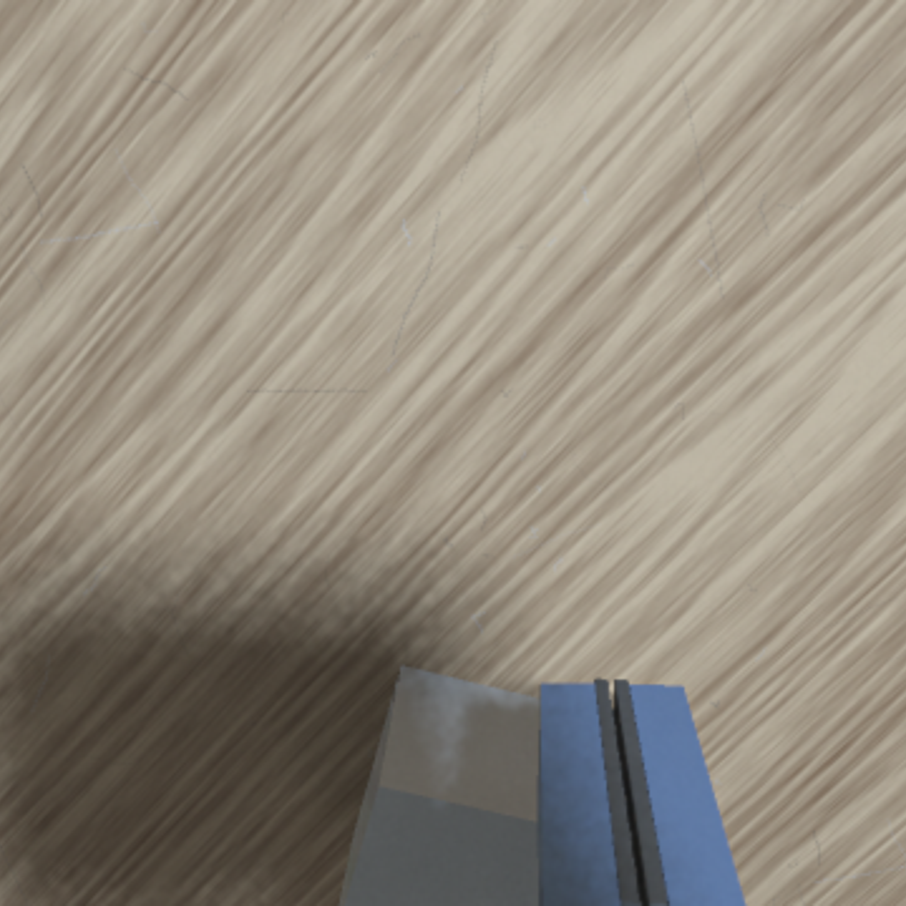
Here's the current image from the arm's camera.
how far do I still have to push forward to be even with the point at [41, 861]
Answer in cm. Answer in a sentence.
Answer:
The point at [41, 861] lies ahead of the gripper tips, along the gripper axis, by 3.4 cm.
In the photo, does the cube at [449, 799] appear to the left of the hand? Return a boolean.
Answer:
True
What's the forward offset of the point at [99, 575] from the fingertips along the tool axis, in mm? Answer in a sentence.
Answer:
The forward offset of the point at [99, 575] from the gripper's fingertips along the approach axis is 34 mm.
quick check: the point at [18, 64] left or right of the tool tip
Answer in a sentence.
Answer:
To center on the point at [18, 64], the arm must translate left.
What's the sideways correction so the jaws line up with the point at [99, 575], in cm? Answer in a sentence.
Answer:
Compared with the fingertips, the point at [99, 575] sits off to the side by 7.2 cm to the left.
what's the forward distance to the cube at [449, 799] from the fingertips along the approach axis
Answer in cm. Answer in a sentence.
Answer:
Along the tool axis, the cube at [449, 799] sits beyond the tool tip by 0.6 cm.
